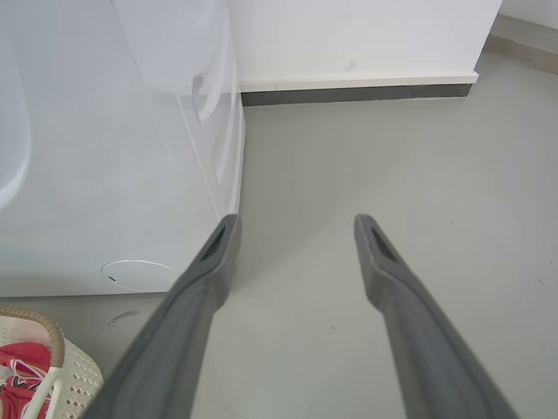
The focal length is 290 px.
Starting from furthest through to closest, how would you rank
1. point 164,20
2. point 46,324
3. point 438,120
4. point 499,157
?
point 438,120, point 499,157, point 46,324, point 164,20

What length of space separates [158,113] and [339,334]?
38.8 centimetres

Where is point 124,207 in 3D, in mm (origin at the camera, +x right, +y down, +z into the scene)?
(-158, -2, 298)

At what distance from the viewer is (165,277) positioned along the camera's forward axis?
42.7 cm

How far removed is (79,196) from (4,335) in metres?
0.265

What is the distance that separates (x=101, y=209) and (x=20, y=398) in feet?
0.908

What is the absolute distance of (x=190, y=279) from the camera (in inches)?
3.19

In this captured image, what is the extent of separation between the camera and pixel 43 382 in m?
0.280

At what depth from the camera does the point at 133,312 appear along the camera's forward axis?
480mm

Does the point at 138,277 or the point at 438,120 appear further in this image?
the point at 438,120

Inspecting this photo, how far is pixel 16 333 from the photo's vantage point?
0.366 metres

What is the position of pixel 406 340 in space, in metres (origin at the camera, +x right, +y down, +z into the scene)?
(0.031, 0.032, 0.067)

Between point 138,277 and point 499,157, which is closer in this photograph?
point 138,277

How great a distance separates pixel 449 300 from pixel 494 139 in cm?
49.8

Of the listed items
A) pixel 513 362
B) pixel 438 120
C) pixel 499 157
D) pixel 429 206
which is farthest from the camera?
pixel 438 120

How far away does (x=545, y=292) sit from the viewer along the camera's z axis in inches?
17.75

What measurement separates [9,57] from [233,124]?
1.339 ft

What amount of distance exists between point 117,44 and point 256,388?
1.379 feet

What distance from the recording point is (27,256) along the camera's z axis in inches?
14.36

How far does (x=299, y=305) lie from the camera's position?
1.536ft

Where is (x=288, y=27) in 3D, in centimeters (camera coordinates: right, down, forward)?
(2.3, -44.8, 69.2)

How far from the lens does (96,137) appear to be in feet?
0.752

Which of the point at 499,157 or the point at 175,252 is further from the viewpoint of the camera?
the point at 499,157
